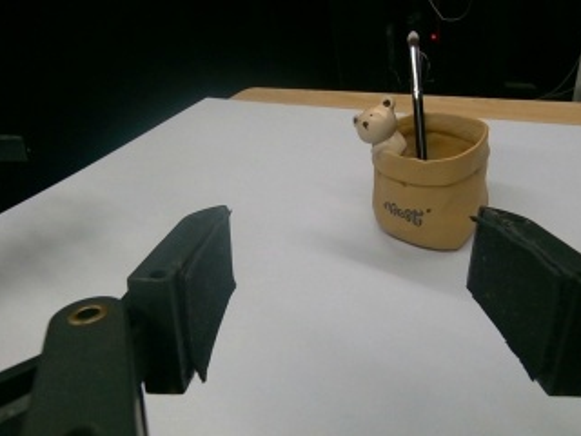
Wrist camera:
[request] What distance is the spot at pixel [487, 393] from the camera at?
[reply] 19.3 cm
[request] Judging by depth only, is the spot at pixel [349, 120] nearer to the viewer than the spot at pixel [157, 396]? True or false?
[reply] false
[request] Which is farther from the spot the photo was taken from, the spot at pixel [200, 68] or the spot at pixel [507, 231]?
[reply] the spot at pixel [200, 68]
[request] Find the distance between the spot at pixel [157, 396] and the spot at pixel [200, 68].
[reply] 96.3 cm
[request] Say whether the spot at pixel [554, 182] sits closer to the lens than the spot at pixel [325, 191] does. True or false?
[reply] true
